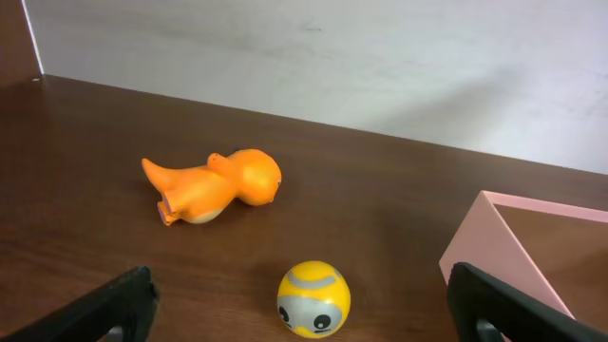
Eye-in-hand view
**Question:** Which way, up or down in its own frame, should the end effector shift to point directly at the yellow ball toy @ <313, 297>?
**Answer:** It's down.

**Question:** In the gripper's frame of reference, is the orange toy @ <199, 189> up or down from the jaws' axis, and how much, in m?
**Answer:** It's 0.078 meters down.

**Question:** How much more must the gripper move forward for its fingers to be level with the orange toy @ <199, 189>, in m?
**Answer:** About 0.196 meters, forward only.

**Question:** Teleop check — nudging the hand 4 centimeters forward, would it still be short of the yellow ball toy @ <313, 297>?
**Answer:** yes

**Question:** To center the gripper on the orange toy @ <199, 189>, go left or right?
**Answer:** Left for the orange toy @ <199, 189>.

